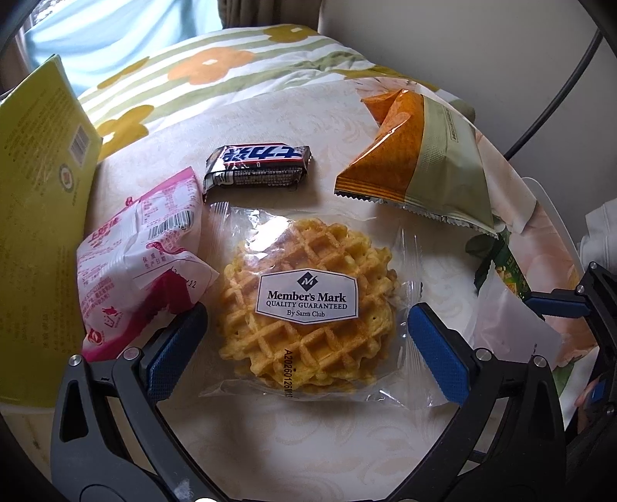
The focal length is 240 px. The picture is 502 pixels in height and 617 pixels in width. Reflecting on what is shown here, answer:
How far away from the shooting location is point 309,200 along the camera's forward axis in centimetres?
15.3

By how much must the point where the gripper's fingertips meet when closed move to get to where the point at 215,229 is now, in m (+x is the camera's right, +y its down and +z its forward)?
(-0.057, -0.041, 0.006)

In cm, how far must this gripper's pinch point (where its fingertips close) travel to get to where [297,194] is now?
6.9

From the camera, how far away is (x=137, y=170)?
0.161 m

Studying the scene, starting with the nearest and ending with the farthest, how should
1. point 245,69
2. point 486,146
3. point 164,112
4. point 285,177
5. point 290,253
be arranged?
point 290,253 < point 285,177 < point 486,146 < point 164,112 < point 245,69

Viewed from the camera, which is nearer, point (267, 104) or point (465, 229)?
point (465, 229)

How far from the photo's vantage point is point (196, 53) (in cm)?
61.6

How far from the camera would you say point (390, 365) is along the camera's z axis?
4.11 inches

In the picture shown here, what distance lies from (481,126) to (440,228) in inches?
25.66

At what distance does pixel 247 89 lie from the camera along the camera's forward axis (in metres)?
0.524

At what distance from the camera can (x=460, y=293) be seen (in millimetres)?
127

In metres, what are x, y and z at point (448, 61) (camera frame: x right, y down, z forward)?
(0.438, -0.553, 0.477)

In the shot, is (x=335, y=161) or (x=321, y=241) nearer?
(x=321, y=241)

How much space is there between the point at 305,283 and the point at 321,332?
2.0 cm

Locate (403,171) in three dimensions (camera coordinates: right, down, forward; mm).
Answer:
(50, -35, 113)

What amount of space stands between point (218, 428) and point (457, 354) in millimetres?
119

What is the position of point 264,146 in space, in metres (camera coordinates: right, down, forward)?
(-0.029, -0.061, 0.146)

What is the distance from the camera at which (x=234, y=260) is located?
105 mm

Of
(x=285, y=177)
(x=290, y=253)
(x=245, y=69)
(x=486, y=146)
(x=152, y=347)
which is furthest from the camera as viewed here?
(x=245, y=69)

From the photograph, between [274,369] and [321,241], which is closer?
[274,369]

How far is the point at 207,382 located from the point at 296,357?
6.1 centimetres

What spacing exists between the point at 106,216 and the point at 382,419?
0.240 meters

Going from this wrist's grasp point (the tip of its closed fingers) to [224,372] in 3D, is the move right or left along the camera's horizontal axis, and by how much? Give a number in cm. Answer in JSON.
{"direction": "left", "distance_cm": 4.3}

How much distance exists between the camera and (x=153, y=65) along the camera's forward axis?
0.592 meters

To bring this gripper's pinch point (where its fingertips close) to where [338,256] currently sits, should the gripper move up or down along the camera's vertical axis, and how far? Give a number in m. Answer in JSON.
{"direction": "up", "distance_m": 0.028}

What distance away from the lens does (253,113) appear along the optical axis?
0.194 metres

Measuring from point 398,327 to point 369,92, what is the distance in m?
0.235
